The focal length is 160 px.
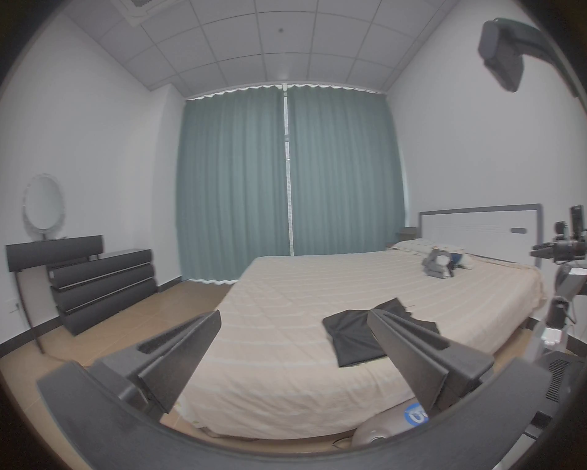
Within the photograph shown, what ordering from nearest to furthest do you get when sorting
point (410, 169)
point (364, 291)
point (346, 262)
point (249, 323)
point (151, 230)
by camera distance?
point (249, 323) → point (364, 291) → point (346, 262) → point (151, 230) → point (410, 169)

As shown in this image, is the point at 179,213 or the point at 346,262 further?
the point at 179,213

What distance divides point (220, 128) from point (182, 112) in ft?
2.758

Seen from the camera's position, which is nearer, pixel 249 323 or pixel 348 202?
pixel 249 323

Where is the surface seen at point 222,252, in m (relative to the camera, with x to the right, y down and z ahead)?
(-0.945, 0.233, 2.032)

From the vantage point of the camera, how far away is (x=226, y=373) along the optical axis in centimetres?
28.2

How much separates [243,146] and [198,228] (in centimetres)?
127.2

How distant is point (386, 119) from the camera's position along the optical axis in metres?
1.928

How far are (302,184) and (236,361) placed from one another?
1939 mm

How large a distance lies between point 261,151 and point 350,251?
1771mm

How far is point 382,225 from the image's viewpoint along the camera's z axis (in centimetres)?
205.5

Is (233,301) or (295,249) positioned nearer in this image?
(233,301)

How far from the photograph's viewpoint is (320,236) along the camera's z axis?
6.698 feet

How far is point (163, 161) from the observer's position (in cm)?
163.8

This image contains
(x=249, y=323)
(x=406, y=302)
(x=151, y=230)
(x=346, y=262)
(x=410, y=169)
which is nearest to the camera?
(x=249, y=323)

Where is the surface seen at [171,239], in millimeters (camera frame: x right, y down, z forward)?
(-1663, 61, 1865)

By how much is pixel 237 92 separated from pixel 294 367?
3054 mm

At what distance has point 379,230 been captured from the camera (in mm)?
2058

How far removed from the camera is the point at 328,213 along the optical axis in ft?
6.635

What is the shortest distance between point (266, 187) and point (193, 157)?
118.4 centimetres

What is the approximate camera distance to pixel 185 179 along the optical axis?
193.1 centimetres

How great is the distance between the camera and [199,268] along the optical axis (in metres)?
2.035

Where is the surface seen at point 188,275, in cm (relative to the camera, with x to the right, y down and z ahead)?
(-152.9, 58.8, 203.0)
